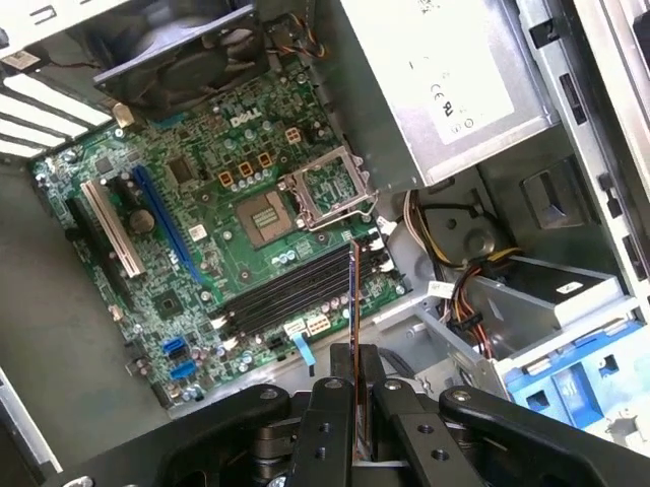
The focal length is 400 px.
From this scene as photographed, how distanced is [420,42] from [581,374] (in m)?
0.200

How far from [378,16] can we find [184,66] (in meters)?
0.112

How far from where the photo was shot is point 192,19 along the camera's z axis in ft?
0.652

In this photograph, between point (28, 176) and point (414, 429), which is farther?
point (28, 176)

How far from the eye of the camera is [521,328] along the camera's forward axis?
279mm

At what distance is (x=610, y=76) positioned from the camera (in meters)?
0.198

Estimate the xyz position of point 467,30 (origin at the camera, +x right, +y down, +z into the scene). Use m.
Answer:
(0.074, -0.114, 0.208)

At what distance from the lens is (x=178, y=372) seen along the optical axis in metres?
0.355

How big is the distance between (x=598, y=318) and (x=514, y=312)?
0.063 m

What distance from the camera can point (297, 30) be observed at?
28.5 centimetres

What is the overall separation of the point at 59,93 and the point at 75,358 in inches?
7.20

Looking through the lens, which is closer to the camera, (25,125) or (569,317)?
(569,317)

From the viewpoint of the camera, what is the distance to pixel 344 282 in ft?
1.163

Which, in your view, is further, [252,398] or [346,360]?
[346,360]

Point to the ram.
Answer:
[354,294]

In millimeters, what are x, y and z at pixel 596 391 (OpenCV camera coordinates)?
(149, 78, 218)

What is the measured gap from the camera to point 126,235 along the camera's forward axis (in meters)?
0.342

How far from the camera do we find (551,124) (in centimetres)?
21.5
